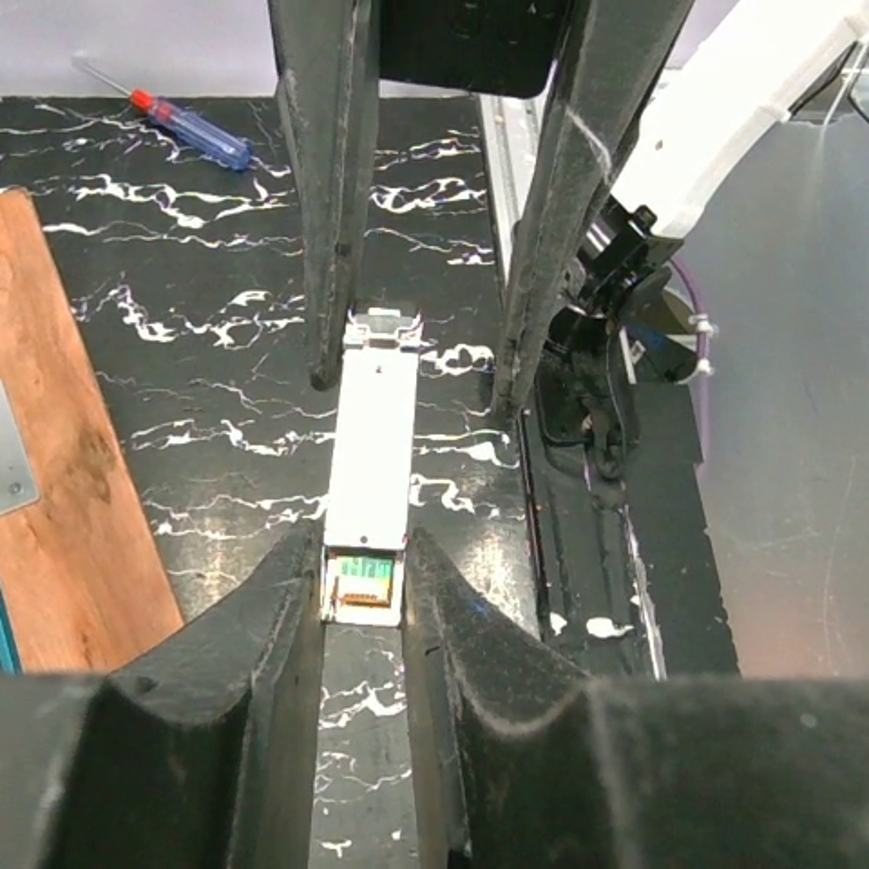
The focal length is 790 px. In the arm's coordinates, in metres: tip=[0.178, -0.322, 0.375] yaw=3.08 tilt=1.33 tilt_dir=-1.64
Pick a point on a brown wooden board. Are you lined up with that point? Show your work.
Brown wooden board: at (75, 553)
Going straight down, the gripper lands at: (360, 534)
Gap right in the picture ≈ -0.167 m
Gap up in the picture ≈ 0.105 m (measured in the arm's xy plane; from this camera angle, the point appears below the landing spot)
Picture right, in the arm's axes = (cos(yaw), sin(yaw)) = (cos(3.08), sin(3.08)) = (-0.998, 0.062)
Picture up, in the arm's axes = (-sin(yaw), cos(yaw)) = (-0.062, -0.998)
Move = gap right × picture right + gap up × picture up = -0.167 × (-0.998, 0.062) + 0.105 × (-0.062, -0.998) = (0.160, -0.115) m
Target = tip + move = (0.178, -0.322) + (0.160, -0.115) = (0.338, -0.437) m
Distance to move = √(0.160² + (-0.115)²) = 0.197 m
Lined up (within 0.02 m)? 0.197 ≥ 0.02, so no
